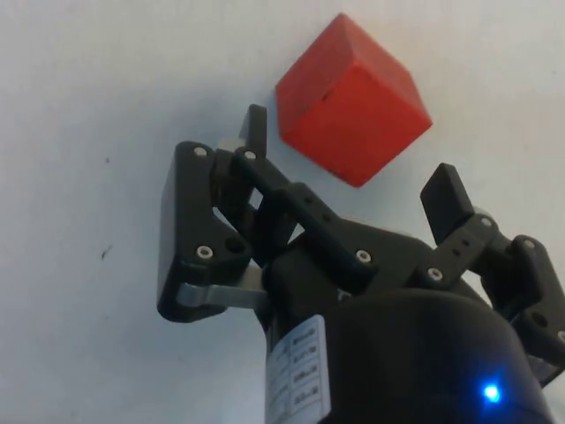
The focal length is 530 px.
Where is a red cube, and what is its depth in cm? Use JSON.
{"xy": [351, 110], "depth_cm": 22.7}
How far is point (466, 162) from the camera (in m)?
0.32
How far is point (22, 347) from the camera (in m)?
0.41
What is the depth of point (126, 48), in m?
0.26
